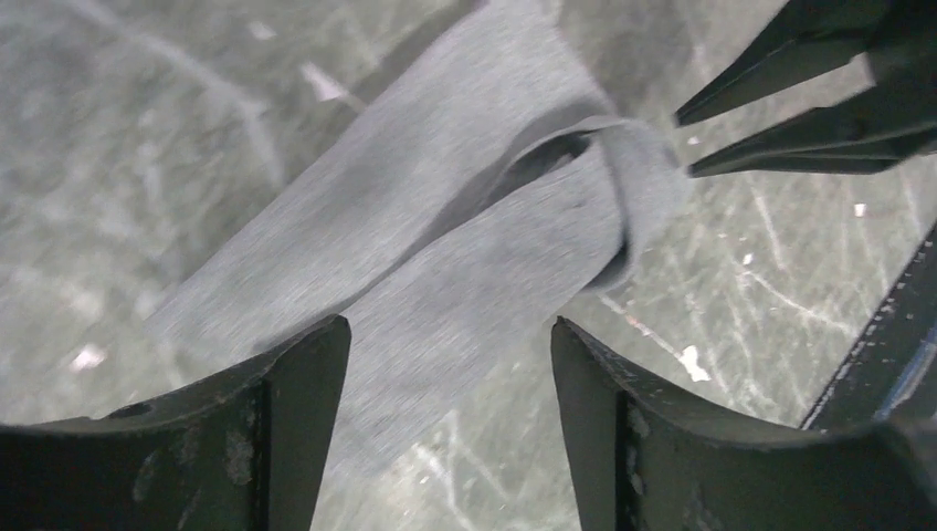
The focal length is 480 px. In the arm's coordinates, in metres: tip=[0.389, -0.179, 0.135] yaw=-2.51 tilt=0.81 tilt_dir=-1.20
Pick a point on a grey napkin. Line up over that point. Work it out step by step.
Grey napkin: pixel (486, 199)
Where the gripper would land: (402, 277)
Offset right in the picture: about 0.047 m
Offset up in the picture: about 0.042 m
Picture right, in the arm's axes = (cos(yaw), sin(yaw)) = (cos(-2.51), sin(-2.51)) = (-0.807, -0.590)
Picture up, in the arm's axes = (-sin(yaw), cos(yaw)) = (0.590, -0.807)
Move = offset right * picture right + offset up * picture up = 0.047 * (-0.807, -0.590) + 0.042 * (0.590, -0.807) = (-0.013, -0.062) m
Goal = tip + move = (0.389, -0.179) + (-0.013, -0.062) = (0.376, -0.241) m
Length of the move = sqrt((-0.013)^2 + (-0.062)^2) = 0.063 m
Already lined up (within 0.02 m)? 0.063 >= 0.02, so no
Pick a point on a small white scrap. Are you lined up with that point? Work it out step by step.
Small white scrap: pixel (687, 358)
Where the gripper would land: (402, 277)
Offset right in the picture: about 0.200 m
Offset up in the picture: about -0.064 m
Picture right, in the arm's axes = (cos(yaw), sin(yaw)) = (cos(-2.51), sin(-2.51)) = (-0.807, -0.590)
Picture up, in the arm's axes = (-sin(yaw), cos(yaw)) = (0.590, -0.807)
Move = offset right * picture right + offset up * picture up = 0.200 * (-0.807, -0.590) + (-0.064) * (0.590, -0.807) = (-0.199, -0.066) m
Goal = tip + move = (0.389, -0.179) + (-0.199, -0.066) = (0.190, -0.245) m
Length of the move = sqrt((-0.199)^2 + (-0.066)^2) = 0.210 m
Lined up (within 0.02 m)? 0.210 >= 0.02, so no
